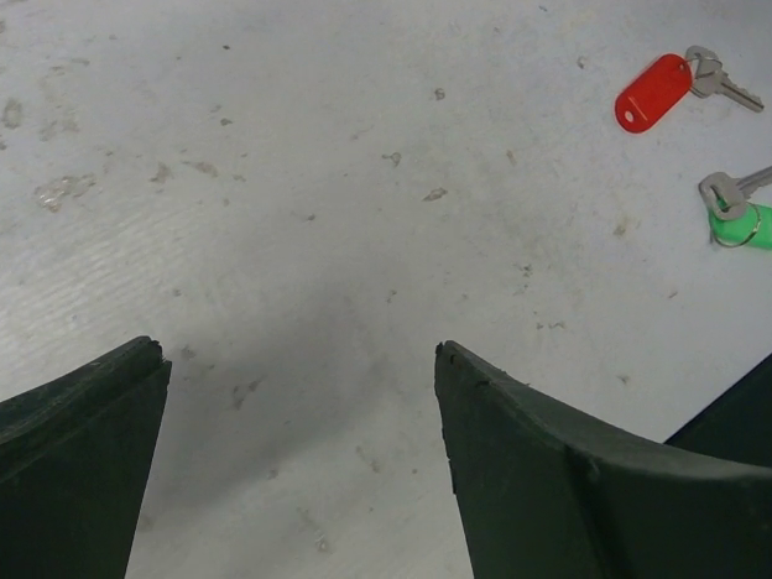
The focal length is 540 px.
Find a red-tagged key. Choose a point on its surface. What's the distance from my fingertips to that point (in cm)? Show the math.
Where the fingertips would meet: at (296, 349), depth ≈ 14.9 cm
Red-tagged key: at (651, 95), depth ≈ 25.5 cm
Forward = object depth - fingertip depth = 25.5 - 14.9 = 10.6 cm
Right of the fingertips ≈ 16.7 cm
Down from the fingertips ≈ -11.0 cm
Total distance = √(forward² + right² + down²) = √(10.6² + 16.7² + (-11.0)²) = 22.6 cm
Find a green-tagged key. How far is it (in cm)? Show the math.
Location: (756, 229)
Opposite edges: (749, 204), (749, 245)
Size in the image = 245 - 204 = 41 px
Actual size ≈ 2.0 cm
Distance = focal length · actual size / size in the image = 540 · 2.0 / 41 = 26.3 cm
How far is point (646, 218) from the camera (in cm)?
25.6
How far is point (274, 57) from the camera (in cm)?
21.6
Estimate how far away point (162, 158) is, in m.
0.203
